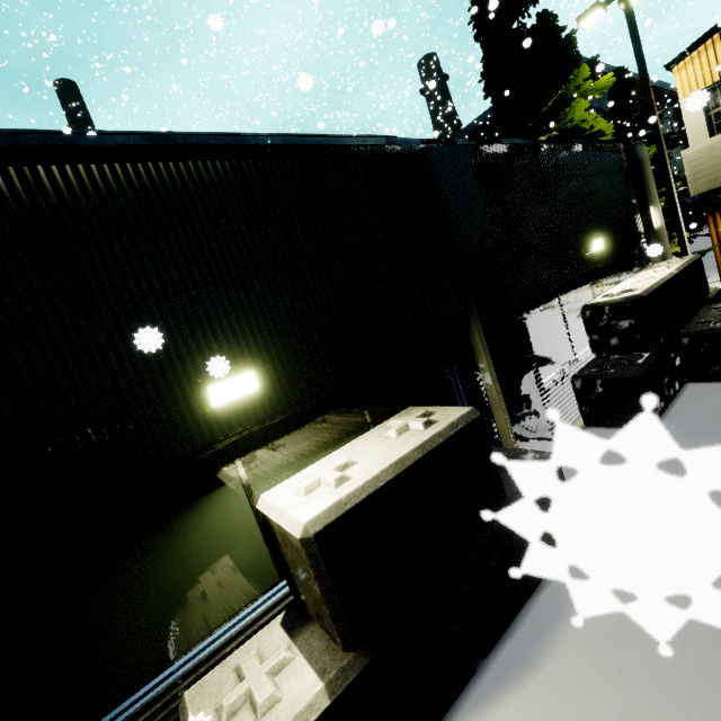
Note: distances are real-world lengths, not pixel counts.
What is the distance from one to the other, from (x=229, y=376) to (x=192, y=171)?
1.90 meters

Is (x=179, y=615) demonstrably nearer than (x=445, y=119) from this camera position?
Yes

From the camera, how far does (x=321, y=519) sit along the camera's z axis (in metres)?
2.38

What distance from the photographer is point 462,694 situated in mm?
2877

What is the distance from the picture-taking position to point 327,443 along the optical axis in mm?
3904

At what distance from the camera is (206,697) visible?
2.52 metres

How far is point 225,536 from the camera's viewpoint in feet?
10.7

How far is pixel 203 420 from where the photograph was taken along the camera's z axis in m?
3.12

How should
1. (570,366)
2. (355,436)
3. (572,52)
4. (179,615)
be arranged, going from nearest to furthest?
(179,615) → (355,436) → (570,366) → (572,52)

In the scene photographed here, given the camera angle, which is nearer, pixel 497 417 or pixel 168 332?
pixel 168 332

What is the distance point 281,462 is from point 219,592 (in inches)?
47.0

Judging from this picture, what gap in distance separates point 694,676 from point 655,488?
147 inches

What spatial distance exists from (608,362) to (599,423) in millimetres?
1039

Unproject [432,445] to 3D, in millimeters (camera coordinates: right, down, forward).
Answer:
(591, 702, 2977)

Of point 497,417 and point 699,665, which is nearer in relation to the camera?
point 699,665

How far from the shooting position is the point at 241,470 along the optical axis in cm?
335

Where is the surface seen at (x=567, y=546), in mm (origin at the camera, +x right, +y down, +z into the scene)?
(158, 143, 276)

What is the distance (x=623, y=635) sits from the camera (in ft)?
9.45

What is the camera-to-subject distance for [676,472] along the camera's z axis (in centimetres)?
447

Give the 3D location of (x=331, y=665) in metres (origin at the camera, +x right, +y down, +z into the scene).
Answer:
(-0.19, 2.06, 2.43)

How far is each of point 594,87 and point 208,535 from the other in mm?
17310

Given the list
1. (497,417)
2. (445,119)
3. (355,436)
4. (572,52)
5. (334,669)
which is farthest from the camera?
(445,119)

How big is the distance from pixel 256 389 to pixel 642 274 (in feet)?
28.2
